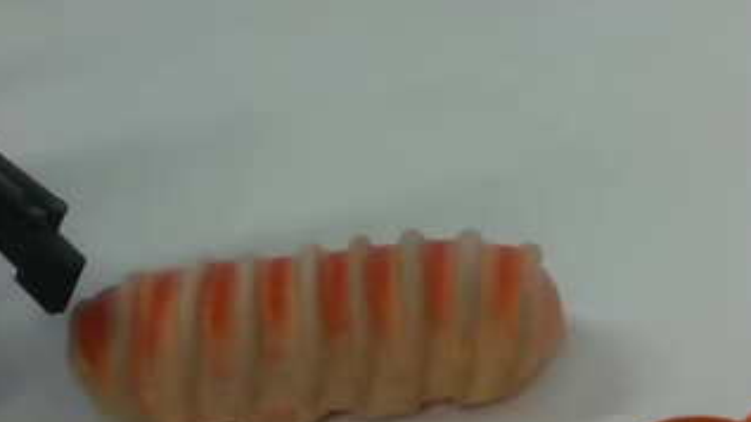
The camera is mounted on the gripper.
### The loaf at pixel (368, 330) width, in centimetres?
5.1 cm

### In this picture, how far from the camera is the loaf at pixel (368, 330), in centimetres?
42.1 cm

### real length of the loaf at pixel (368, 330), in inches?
5.9 in

